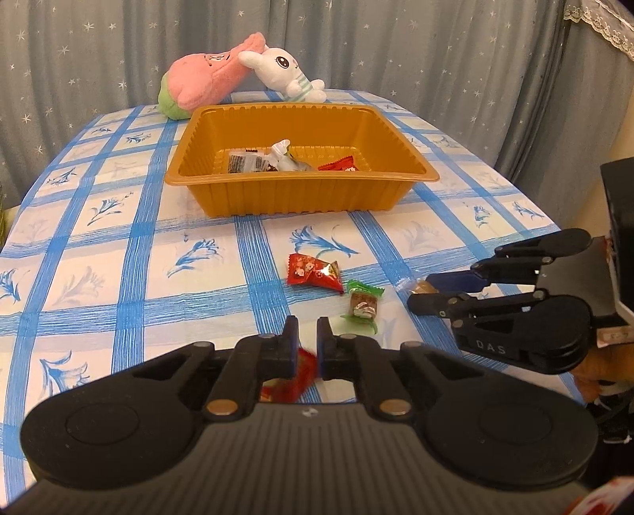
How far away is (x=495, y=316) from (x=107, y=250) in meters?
0.332

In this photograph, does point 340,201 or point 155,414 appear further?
point 340,201

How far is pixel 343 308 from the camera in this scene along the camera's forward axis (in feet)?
0.756

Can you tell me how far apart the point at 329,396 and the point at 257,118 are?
0.367 metres

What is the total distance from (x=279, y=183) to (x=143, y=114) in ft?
1.736

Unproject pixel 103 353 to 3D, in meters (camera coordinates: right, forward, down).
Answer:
(-0.155, 0.173, 0.078)

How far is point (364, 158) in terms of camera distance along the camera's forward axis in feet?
1.368

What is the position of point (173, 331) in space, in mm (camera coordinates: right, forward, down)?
(-101, 200, 60)

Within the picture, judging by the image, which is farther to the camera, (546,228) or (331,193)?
(546,228)

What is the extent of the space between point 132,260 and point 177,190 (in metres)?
0.121

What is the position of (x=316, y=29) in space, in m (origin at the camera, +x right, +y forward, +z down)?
(0.022, 0.632, -0.597)

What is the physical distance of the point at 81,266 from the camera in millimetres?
230

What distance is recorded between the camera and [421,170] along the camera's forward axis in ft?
0.974

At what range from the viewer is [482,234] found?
0.318m

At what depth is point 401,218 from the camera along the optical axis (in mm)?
325

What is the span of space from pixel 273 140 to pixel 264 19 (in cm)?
44.9

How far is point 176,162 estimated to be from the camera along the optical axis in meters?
0.257

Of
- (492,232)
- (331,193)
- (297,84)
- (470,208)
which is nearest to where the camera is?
(331,193)

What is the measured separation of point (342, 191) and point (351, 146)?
18.0 centimetres

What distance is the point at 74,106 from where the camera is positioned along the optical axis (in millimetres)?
561

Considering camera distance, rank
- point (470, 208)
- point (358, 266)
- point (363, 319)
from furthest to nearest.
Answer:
point (470, 208) → point (358, 266) → point (363, 319)

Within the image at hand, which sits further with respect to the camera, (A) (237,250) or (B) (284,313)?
(A) (237,250)

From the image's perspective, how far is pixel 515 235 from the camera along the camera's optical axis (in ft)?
1.063
